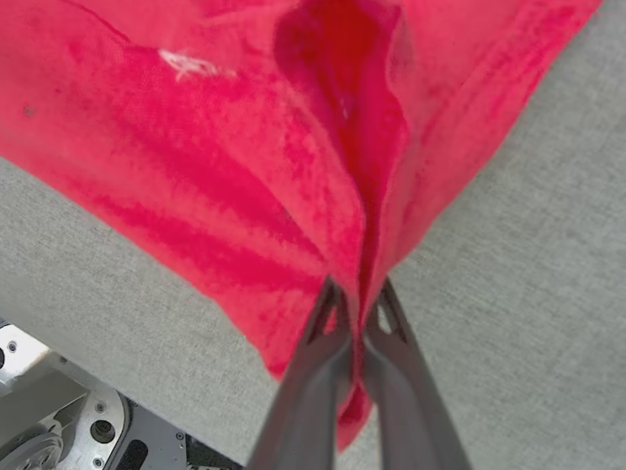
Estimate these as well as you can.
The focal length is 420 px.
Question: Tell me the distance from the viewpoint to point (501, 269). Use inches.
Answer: 5.3 inches.

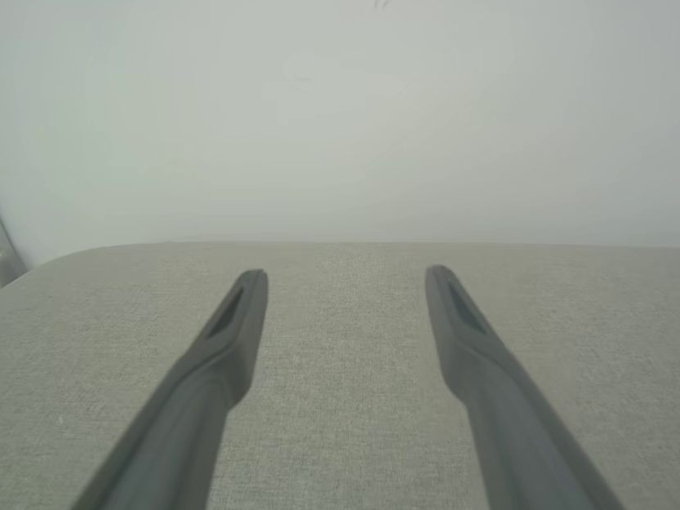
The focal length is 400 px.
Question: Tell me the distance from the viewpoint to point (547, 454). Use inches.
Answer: 2.3 inches.

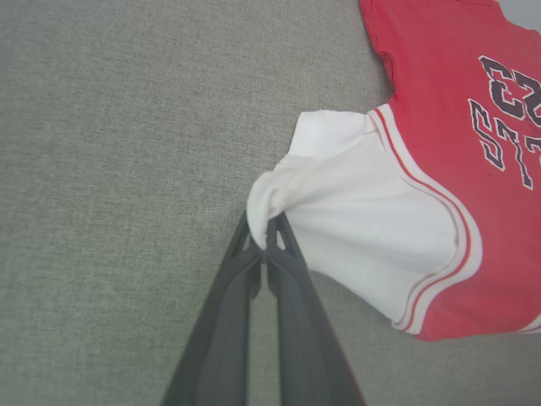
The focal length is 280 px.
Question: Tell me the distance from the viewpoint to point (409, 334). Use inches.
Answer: 6.5 inches.

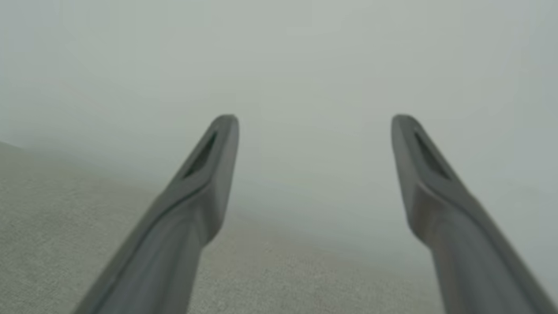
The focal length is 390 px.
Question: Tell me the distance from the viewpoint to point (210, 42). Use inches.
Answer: 23.6 inches.

